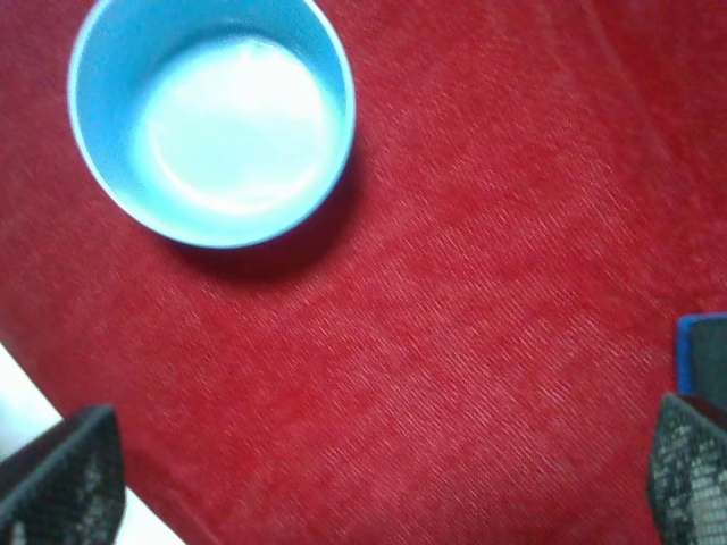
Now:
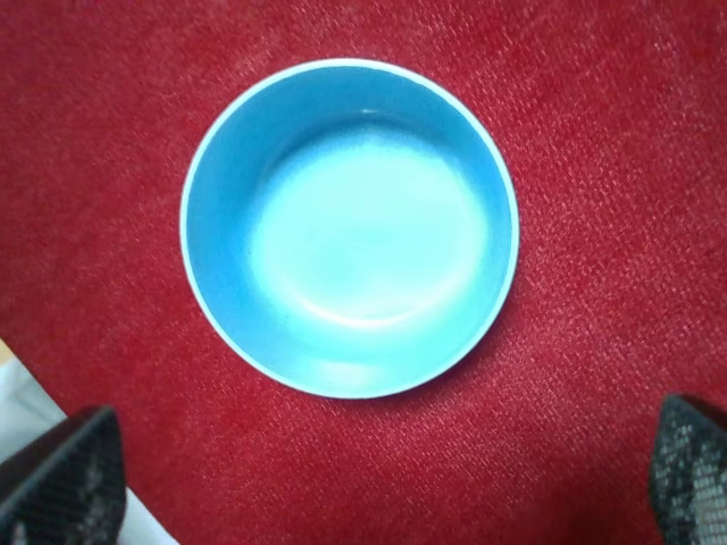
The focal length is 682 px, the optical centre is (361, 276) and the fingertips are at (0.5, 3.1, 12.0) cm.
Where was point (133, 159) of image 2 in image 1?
[32, 61]
